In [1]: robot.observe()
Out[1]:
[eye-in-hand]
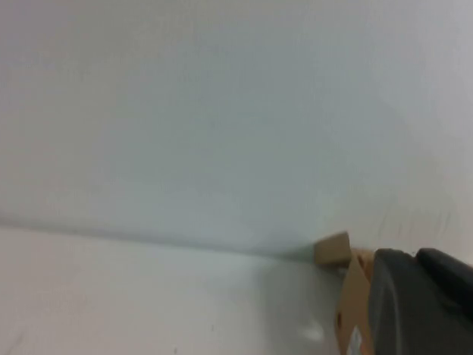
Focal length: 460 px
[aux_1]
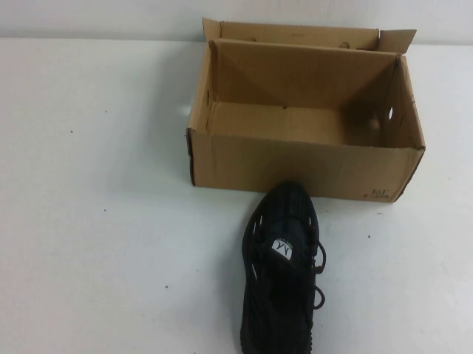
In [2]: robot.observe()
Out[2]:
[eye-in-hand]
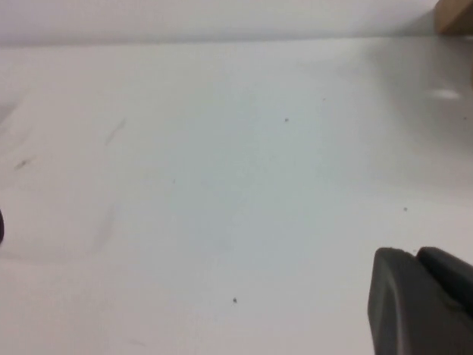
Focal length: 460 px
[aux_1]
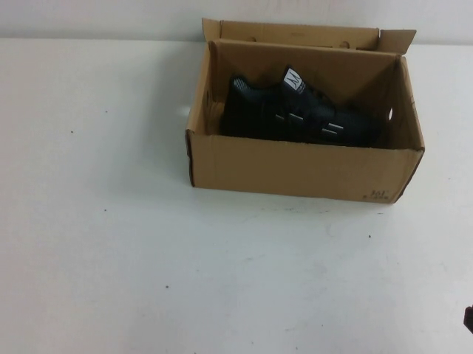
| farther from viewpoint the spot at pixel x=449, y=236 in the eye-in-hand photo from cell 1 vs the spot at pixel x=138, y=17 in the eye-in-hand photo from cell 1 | spot at pixel x=449, y=236 in the eye-in-hand photo from cell 1 |
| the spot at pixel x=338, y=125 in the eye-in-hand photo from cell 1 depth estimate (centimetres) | 74 |
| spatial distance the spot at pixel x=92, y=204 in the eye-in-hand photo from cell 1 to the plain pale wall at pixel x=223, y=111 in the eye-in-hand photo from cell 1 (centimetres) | 27 |
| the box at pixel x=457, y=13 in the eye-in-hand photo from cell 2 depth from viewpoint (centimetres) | 62 |
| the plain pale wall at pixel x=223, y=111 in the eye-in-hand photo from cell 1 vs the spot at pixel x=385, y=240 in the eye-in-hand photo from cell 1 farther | spot at pixel x=385, y=240 in the eye-in-hand photo from cell 1 |
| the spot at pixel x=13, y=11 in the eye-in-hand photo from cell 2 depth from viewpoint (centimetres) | 72 |
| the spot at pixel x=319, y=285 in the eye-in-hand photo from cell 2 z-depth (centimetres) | 32 |
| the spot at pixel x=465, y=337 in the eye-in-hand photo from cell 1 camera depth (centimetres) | 7 |
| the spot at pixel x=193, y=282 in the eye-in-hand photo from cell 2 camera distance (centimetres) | 33 |
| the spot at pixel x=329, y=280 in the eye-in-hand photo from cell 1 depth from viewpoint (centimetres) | 81 |
